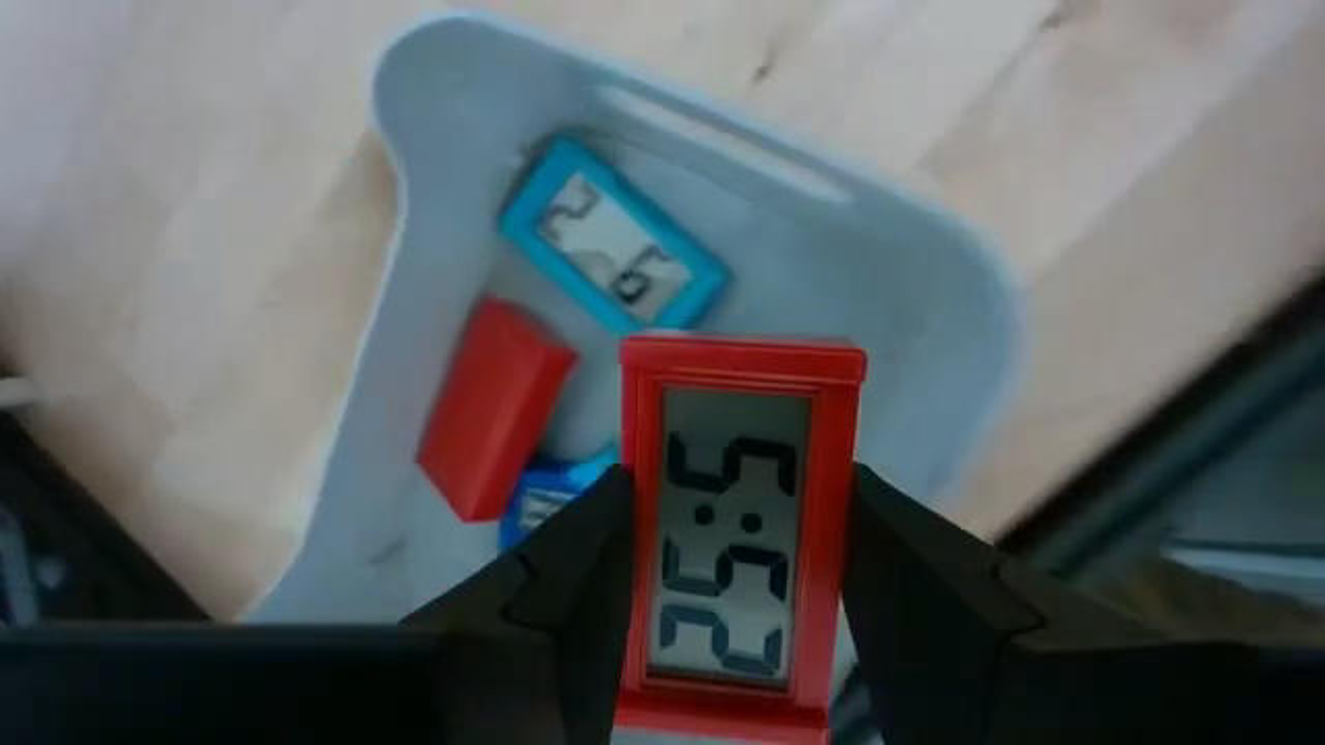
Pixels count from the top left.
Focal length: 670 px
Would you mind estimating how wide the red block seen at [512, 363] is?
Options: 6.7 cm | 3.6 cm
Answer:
3.6 cm
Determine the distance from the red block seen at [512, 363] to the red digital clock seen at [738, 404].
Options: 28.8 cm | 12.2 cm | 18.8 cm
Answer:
12.2 cm
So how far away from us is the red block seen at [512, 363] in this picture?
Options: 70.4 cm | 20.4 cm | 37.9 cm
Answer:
20.4 cm
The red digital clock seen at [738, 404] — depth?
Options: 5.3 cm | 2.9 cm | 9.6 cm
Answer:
9.6 cm
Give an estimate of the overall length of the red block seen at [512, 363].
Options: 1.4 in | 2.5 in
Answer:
2.5 in
